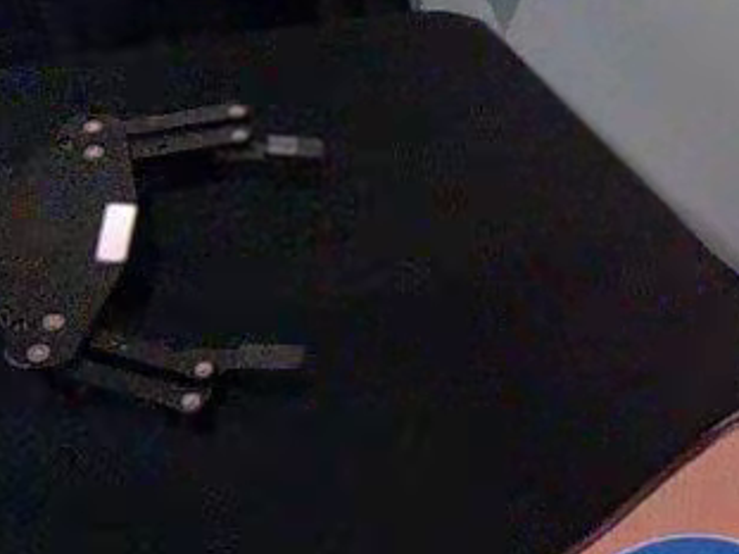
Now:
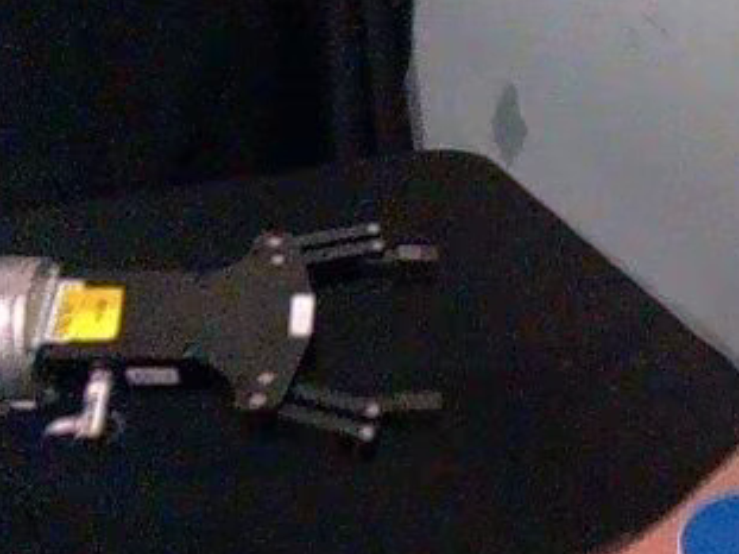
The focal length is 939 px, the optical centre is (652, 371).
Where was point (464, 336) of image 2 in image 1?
[421, 238]
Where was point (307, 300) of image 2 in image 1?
[127, 211]
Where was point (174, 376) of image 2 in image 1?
out of view
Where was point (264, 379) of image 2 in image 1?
[51, 323]
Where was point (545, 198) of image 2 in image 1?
[543, 70]
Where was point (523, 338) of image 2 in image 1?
[492, 243]
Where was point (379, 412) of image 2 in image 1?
[213, 371]
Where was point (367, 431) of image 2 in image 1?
[193, 398]
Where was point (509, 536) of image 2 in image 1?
[437, 503]
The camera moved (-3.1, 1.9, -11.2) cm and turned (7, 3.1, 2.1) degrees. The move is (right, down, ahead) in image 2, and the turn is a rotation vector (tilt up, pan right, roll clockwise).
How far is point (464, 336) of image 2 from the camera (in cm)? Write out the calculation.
Match in image 1: (421, 238)
Lens distortion: small
Without the rotation = (421, 238) rotated by (-7, -3.1, -2.1) degrees = (366, 362)
Parallax in x = 366 - 464 = -98 px
Pixels from centre = 366 - 652 = -286 px
Depth = (focal length * move right - pixels from centre * move ahead) / parallax = (939 * (-3.1) - (-286) * (-11.2)) / (-98) = (-2910.9 - 3203.2) / (-98) = -6114.1 / (-98) = 62.4 cm
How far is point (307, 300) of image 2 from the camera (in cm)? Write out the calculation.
Match in image 1: (127, 211)
Lens distortion: small
Without the rotation = (127, 211) rotated by (-7, -3.1, -2.1) degrees = (62, 345)
Parallax in x = 62 - 307 = -245 px
Pixels from centre = 62 - 652 = -590 px
Depth = (focal length * move right - pixels from centre * move ahead) / parallax = (939 * (-3.1) - (-590) * (-11.2)) / (-245) = (-2910.9 - 6608) / (-245) = -9518.9 / (-245) = 38.9 cm
